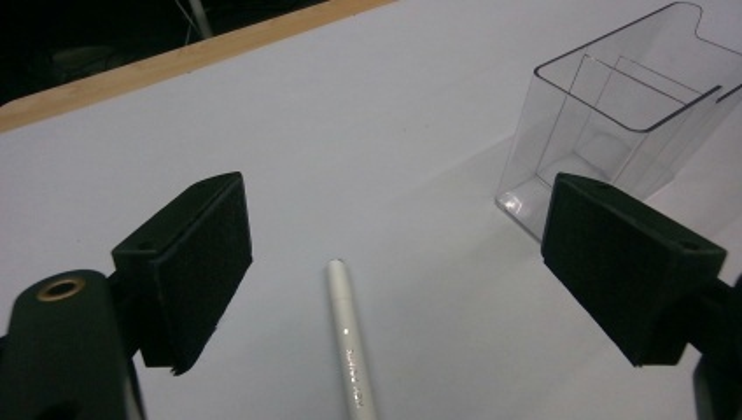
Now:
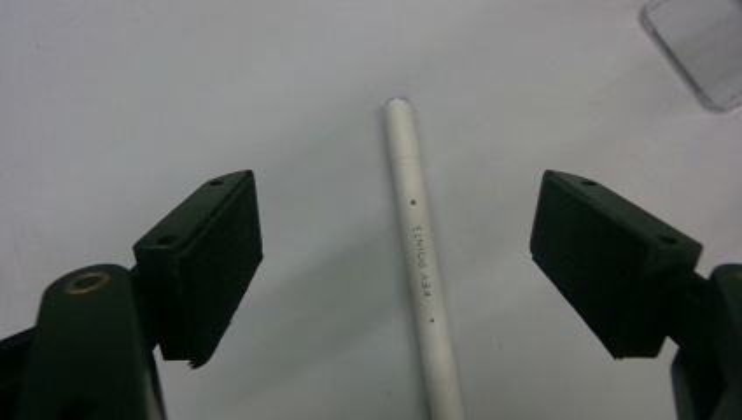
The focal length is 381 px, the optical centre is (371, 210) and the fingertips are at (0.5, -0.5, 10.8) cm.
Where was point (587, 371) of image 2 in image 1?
out of view
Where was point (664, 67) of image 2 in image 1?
[517, 230]
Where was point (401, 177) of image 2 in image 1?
[338, 313]
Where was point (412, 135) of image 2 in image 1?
[346, 283]
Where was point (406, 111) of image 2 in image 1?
[342, 268]
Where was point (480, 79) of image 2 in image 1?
[395, 245]
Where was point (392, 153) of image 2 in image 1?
[332, 296]
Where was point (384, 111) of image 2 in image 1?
[326, 268]
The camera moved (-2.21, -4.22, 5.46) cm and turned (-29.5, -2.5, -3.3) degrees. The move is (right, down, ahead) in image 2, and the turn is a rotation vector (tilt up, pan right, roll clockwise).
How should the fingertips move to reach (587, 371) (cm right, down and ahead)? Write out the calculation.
Same point in image 1: out of view, so can't triangulate
Estimated depth ≈ 15.6 cm
Right of the camera = (x − centre x) × depth ÷ focal length = (587 − 371) × 15.6 ÷ 381 = 8.8 cm
Down from the camera = (y − centre y) × depth ÷ focal length = (371 − 210) × 15.6 ÷ 381 = 6.6 cm
Offset = (right, down, depth) − fingertips = (8.8, 6.6, 15.6) − (0.5, -0.5, 10.8) = (8.3, 7.1, 4.8) cm
Between the fingers? no
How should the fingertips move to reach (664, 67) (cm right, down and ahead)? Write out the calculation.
Same point in image 1: (517, 230)
Lens distortion: small
Without the rotation = (517, 230) rotated by (29.5, 2.5, 3.3) degrees = (559, 29)
Parallax in x = 559 − 664 = -105 px
Pixels from centre = 559 − 371 = 188 px
Depth = (focal length × move right − pixels from centre × move ahead) ÷ parallax = (381 × (-2.21) − 188 × 5.46) ÷ (-105) = (-842.01 − 1026.48) ÷ (-105) = -1868.49 ÷ (-105) = 17.8 cm
Right of the camera ≈ 13.8 cm
Down from the camera ≈ -6.8 cm
Offset = (right, down, depth) − fingertips = (13.8, -6.8, 17.8) − (0.5, -0.5, 10.8) = (13.3, -6.3, 7.0) cm
Between the fingers? no
